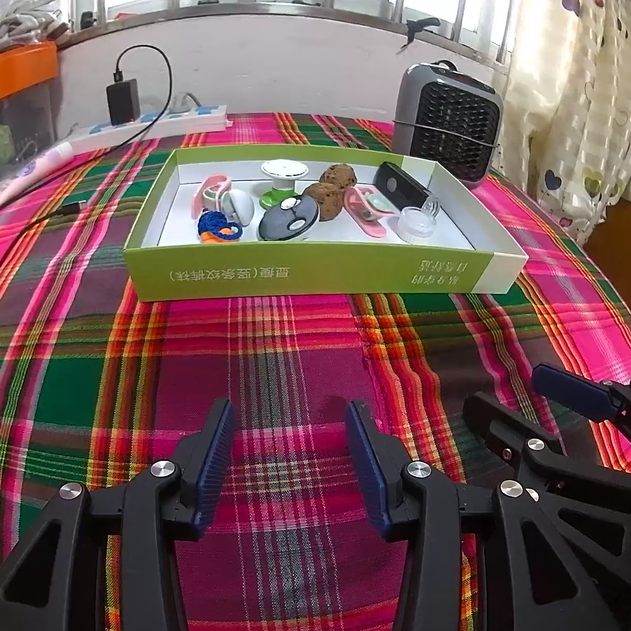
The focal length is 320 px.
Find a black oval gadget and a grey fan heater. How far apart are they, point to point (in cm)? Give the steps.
Black oval gadget: at (294, 216), depth ≈ 18.3 cm
Grey fan heater: at (449, 113), depth ≈ 23.1 cm
Offset across the image ≈ 20.9 cm
Depth offset = 23.1 - 18.3 = 4.8 cm
Total distance = √(offset across the image² + depth offset²) = √(20.9² + 4.8²) = 21.4 cm
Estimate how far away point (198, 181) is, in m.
0.25
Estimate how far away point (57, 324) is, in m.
0.15
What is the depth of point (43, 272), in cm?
17.5
